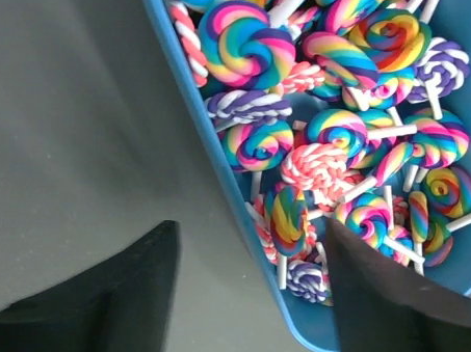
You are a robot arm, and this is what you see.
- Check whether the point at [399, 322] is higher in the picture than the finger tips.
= nope
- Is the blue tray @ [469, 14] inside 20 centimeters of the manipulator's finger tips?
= yep
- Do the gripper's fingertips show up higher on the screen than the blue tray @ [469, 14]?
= nope
